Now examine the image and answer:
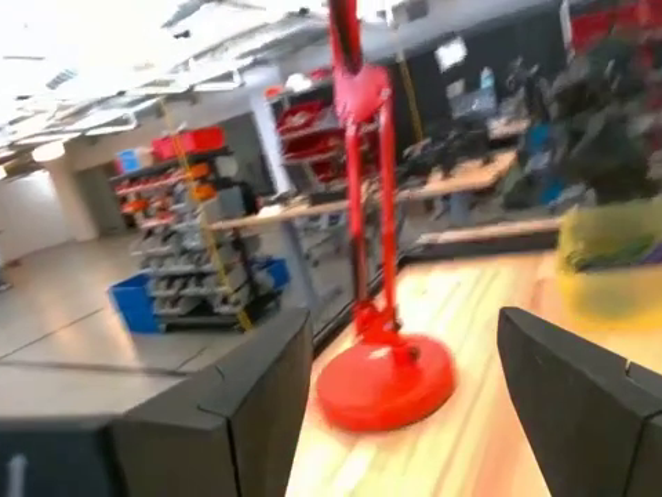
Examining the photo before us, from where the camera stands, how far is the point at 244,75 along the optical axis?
225.52 inches

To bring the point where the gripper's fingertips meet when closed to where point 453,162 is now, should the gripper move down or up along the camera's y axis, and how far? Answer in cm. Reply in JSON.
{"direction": "up", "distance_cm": 50.2}

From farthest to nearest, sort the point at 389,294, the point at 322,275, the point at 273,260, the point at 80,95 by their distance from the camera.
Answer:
1. the point at 80,95
2. the point at 322,275
3. the point at 273,260
4. the point at 389,294

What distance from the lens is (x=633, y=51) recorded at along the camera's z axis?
1.654ft

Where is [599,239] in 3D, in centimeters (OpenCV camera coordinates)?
(41.1, -1.4, 64.9)

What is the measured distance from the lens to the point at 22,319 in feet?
15.576

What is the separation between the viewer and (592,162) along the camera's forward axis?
0.457 m

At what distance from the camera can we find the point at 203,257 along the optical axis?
3280 millimetres

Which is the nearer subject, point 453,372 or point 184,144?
point 453,372

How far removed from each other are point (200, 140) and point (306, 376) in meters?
3.339

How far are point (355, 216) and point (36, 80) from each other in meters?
5.949

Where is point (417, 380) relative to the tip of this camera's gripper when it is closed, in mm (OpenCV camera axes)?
(63, 106, 313)

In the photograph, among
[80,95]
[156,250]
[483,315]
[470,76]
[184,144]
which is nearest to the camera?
[483,315]

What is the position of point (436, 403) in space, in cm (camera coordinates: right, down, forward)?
(9.9, 14.5, 40.8)

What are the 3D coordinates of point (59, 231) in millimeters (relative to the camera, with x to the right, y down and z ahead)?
(-3276, -207, 5686)

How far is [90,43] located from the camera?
4889mm

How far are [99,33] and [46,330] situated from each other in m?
3.020

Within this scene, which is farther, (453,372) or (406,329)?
(406,329)

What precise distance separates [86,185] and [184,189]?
3.193 meters

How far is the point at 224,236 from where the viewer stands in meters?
3.260

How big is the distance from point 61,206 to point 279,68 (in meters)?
3.145

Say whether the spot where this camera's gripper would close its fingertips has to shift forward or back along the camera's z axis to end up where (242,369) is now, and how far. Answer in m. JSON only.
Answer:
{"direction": "back", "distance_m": 0.035}

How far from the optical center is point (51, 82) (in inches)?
205.31

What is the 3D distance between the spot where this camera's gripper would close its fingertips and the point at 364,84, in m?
0.306

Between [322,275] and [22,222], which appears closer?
[322,275]

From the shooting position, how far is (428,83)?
204.93 inches

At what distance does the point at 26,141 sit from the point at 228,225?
378.4 cm
